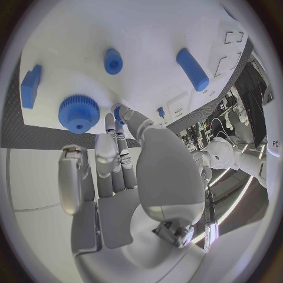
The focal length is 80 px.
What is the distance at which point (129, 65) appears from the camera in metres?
0.07

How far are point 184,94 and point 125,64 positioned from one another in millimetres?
141

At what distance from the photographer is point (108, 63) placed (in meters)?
0.04

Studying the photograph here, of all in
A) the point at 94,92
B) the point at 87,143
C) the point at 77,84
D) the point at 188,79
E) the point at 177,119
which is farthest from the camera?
the point at 177,119

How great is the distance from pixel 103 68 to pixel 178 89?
136mm

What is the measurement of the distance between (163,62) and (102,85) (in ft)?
0.25

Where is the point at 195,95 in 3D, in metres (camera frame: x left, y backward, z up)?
(-0.150, -0.163, 0.096)

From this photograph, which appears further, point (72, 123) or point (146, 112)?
point (146, 112)

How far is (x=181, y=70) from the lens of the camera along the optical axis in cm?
8.7

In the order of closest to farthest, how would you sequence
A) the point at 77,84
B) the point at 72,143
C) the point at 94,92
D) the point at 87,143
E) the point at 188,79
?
the point at 77,84 → the point at 94,92 → the point at 188,79 → the point at 72,143 → the point at 87,143

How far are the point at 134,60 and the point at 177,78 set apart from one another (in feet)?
0.26

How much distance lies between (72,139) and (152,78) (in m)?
0.20

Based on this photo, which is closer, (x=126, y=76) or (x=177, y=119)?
(x=126, y=76)

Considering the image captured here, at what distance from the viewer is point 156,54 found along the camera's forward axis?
0.06 metres

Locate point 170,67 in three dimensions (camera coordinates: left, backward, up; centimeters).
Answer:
(-4.1, -8.1, 7.7)

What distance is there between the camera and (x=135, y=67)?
0.246ft

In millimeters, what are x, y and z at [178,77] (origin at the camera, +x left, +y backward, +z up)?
(-66, -104, 83)

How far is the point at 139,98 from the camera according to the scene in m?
0.13

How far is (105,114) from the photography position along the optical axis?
0.13m

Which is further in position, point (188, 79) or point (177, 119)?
point (177, 119)

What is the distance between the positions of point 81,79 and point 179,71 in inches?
5.06

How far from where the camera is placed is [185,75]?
0.330 ft

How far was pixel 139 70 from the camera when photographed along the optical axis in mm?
78
